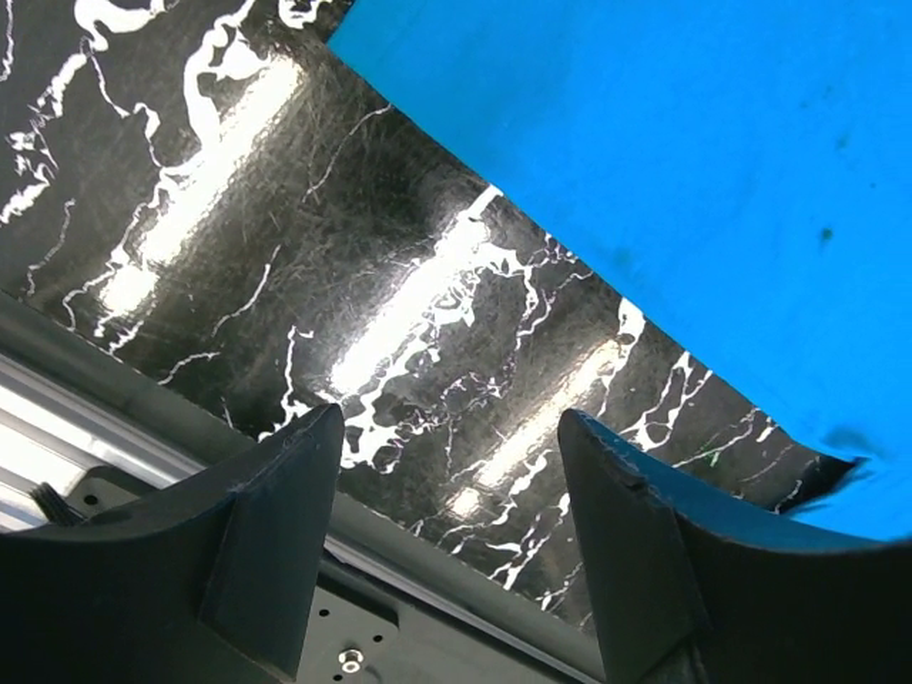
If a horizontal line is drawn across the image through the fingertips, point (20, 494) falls below it.
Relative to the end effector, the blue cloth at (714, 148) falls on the right.
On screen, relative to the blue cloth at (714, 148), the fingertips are lower.
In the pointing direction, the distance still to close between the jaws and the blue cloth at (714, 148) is 6.3 in.
